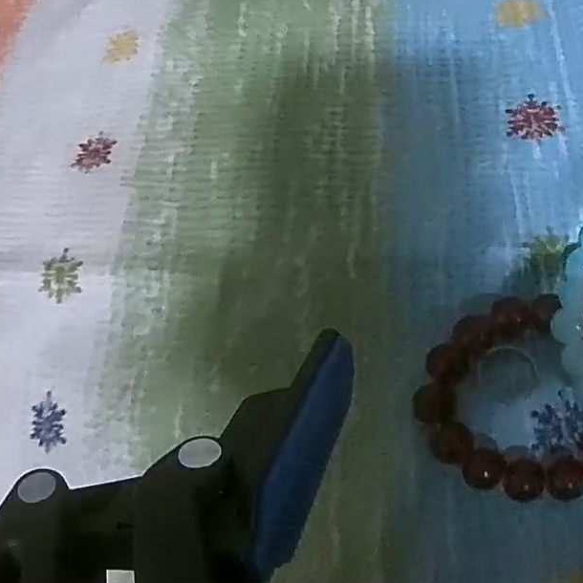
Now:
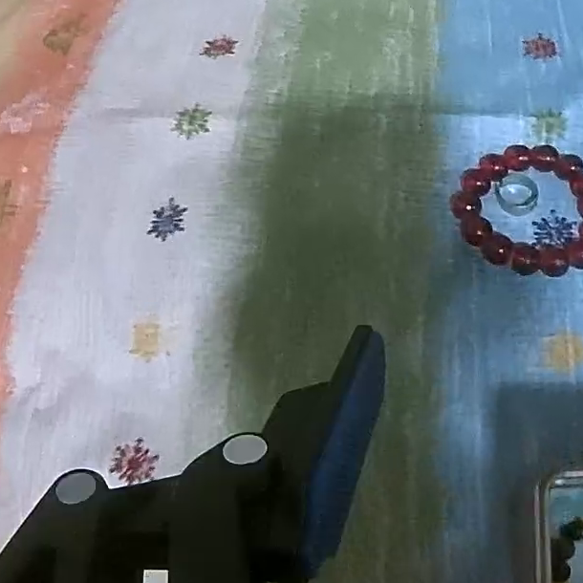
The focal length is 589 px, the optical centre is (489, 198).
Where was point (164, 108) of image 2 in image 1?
[31, 256]
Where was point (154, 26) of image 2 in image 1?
[23, 124]
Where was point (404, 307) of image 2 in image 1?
[355, 559]
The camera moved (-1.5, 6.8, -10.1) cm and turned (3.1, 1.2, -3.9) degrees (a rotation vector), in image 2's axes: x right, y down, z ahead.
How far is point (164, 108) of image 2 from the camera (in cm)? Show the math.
Match in image 1: (31, 256)
Lens distortion: too large to triangulate
Depth ≈ 28.3 cm
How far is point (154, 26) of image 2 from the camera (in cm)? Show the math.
Match in image 1: (23, 124)
Lens distortion: too large to triangulate
Depth ≈ 31.2 cm
